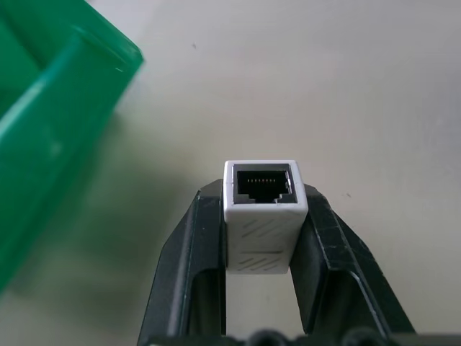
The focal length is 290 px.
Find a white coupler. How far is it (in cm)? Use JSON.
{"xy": [261, 210], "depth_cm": 6.8}
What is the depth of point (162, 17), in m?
0.19
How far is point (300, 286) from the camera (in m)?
0.07
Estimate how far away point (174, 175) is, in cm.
12.8
